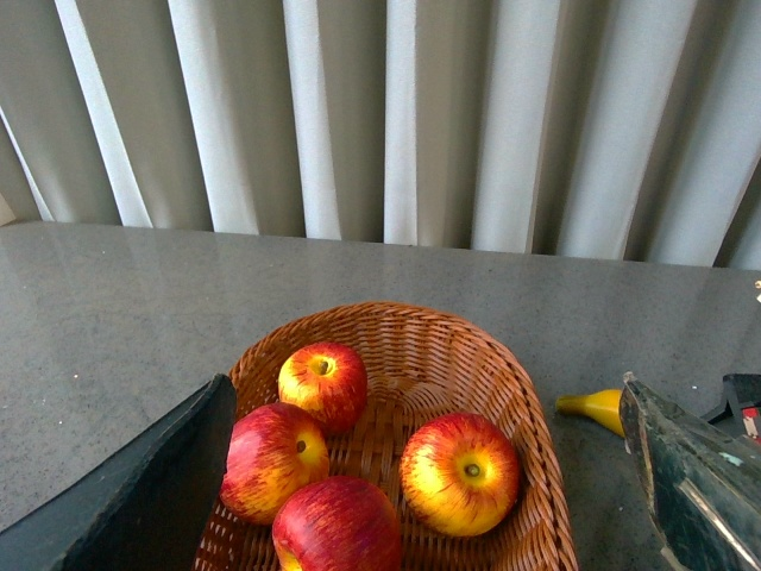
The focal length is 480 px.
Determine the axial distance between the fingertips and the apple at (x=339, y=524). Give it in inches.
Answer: The along-axis distance from the fingertips to the apple at (x=339, y=524) works out to 2.6 in.
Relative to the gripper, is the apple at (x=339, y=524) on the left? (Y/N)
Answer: Y
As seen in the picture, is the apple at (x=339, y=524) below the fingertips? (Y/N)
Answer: Y.
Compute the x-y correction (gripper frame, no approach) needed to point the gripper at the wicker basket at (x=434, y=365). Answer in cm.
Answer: To line the gripper up with the wicker basket at (x=434, y=365) in its own frame, it should move 4.1 cm right and 20.3 cm down.
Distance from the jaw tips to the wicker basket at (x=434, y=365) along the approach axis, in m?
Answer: The forward offset of the wicker basket at (x=434, y=365) from the gripper's fingertips along the gripper's pointing direction is 0.261 m.
